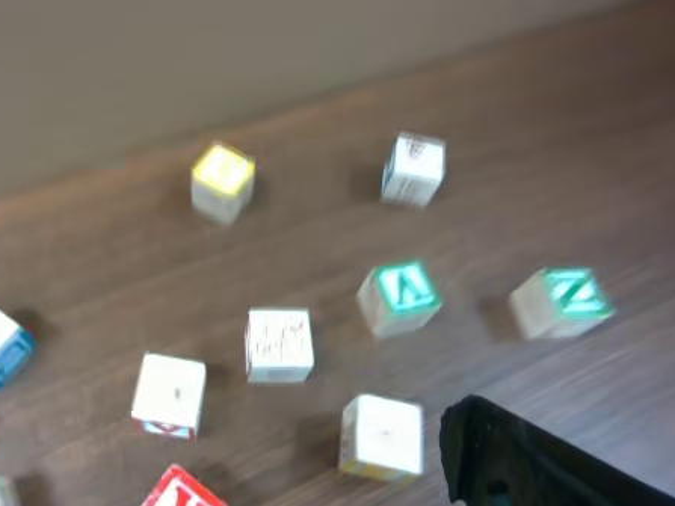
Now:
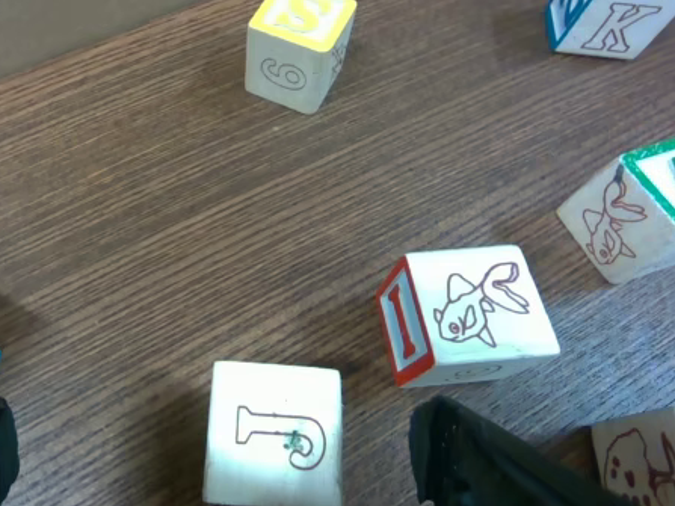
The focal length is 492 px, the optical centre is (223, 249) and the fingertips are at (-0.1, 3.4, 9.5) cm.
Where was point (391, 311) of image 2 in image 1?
[246, 340]
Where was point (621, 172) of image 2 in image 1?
[373, 277]
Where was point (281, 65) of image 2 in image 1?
[210, 196]
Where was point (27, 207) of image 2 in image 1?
[55, 266]
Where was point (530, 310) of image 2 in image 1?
[303, 344]
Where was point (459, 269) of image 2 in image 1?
[275, 320]
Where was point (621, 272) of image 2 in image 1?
[376, 330]
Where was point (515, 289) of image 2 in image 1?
[299, 333]
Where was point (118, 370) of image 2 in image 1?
[98, 361]
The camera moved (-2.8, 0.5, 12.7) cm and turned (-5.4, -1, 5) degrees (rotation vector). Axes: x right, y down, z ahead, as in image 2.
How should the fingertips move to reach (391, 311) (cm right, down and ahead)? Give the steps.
In image 1: (246, 340)
Lens distortion: small
Corrected for the turn = (246, 340) rotated by (5.4, 1, -5) degrees = (260, 290)
Parallax in x = 260 - 391 = -131 px
Pixels from centre = 260 - 223 = 37 px
Depth = (focal length · move right - pixels from centre · move ahead) / parallax = (492 · (-2.8) - 37 · 12.7) / (-131) = (-1377.6 - 469.9) / (-131) = -1847.5 / (-131) = 14.1 cm
Right of the camera = (x - centre x) · depth / focal length = (391 - 223) · 14.1 / 492 = 4.8 cm
Down from the camera = (y - centre y) · depth / focal length = (311 - 249) · 14.1 / 492 = 1.8 cm
From the fingertips = (right, down, depth) - fingertips = (4.8, 1.8, 14.1) - (-0.1, 3.4, 9.5) = (4.9, -1.6, 4.6) cm
Would the fingertips close on that exact spot? no
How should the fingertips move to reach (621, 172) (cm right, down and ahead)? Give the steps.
In image 1: (373, 277)
Lens distortion: small
Corrected for the turn = (373, 277) rotated by (5.4, 1, -5) degrees = (382, 217)
Parallax in x = 382 - 621 = -239 px
Pixels from centre = 382 - 223 = 159 px
Depth = (focal length · move right - pixels from centre · move ahead) / parallax = (492 · (-2.8) - 159 · 12.7) / (-239) = (-1377.6 - 2019.3) / (-239) = -3396.9 / (-239) = 14.2 cm
Right of the camera ≈ 11.7 cm
Down from the camera ≈ -2.2 cm
From the fingertips = (right, down, depth) - fingertips = (11.7, -2.2, 14.2) - (-0.1, 3.4, 9.5) = (11.8, -5.6, 4.7) cm
Would the fingertips close on that exact spot? no
